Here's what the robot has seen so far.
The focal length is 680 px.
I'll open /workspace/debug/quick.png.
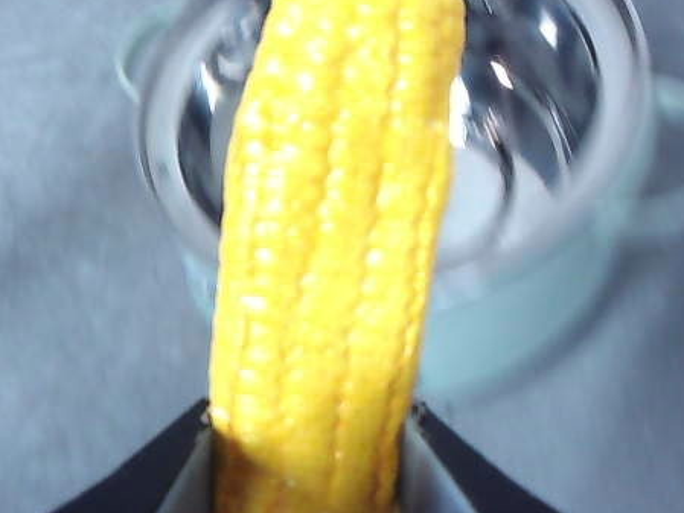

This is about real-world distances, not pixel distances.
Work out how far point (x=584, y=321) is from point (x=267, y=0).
~24.5 cm

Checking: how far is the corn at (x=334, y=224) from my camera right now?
~10.9 cm

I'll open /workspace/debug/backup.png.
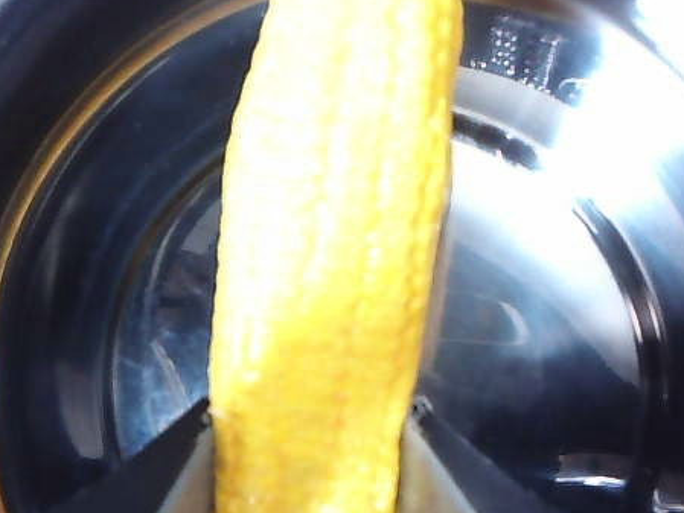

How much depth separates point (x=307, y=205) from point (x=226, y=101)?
~6.0 cm

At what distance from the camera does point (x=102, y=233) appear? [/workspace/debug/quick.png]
~48.4 cm

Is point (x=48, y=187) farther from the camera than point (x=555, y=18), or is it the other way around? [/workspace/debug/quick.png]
point (x=48, y=187)

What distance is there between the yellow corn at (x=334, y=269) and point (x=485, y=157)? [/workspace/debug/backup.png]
~8.6 cm

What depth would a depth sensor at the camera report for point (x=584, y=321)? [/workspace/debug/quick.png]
~38.8 cm

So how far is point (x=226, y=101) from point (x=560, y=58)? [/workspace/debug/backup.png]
~7.9 cm

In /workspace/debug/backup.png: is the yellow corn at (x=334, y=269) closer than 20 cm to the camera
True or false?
true

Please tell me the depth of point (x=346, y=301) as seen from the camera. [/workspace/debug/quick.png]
~11.0 cm

